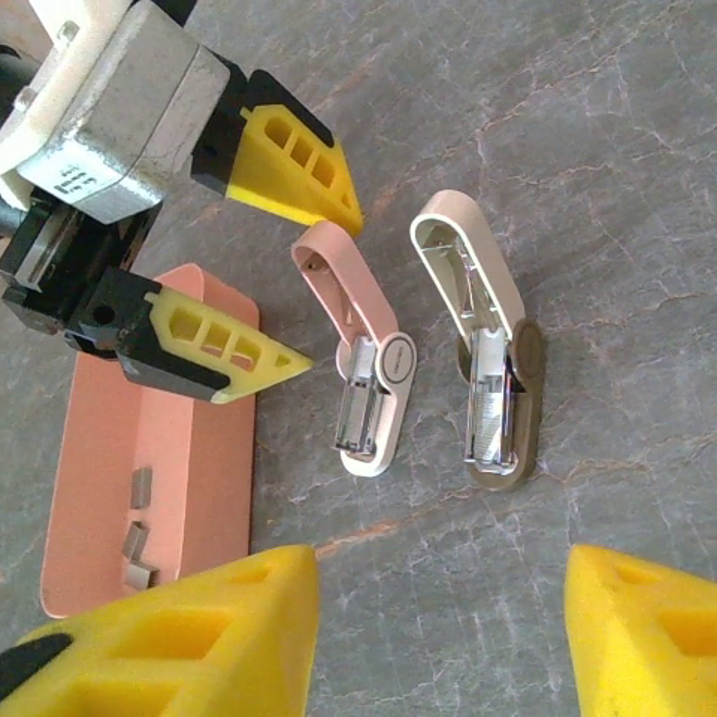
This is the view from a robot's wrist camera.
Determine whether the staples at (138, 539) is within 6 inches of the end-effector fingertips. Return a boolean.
False
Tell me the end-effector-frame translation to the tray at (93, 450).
8.4 inches to the left / 5.4 inches down / 8.9 inches forward
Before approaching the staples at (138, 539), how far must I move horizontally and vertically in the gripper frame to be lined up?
7.1 inches to the left / 7.1 inches down
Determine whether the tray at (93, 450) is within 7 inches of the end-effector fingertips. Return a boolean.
False
